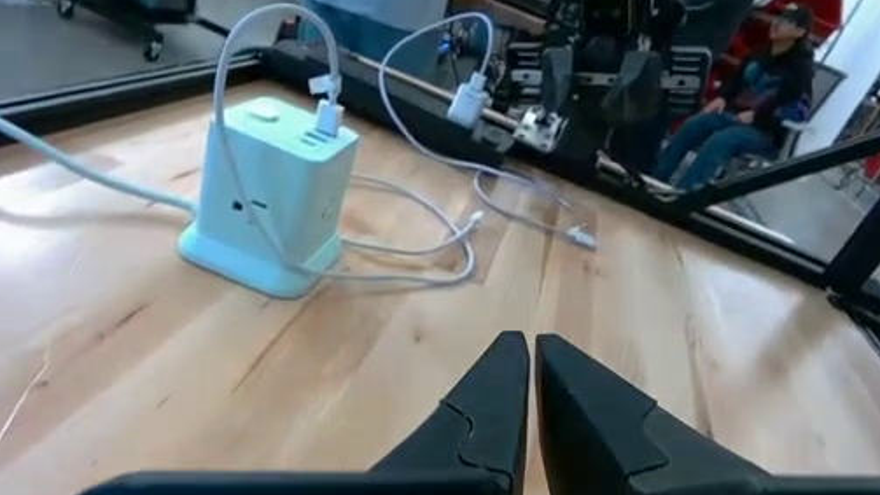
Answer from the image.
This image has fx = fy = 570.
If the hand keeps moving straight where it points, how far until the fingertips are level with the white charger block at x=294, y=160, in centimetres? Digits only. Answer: 20.0
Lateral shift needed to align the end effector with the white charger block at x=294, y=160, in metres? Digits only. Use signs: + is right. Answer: -0.108
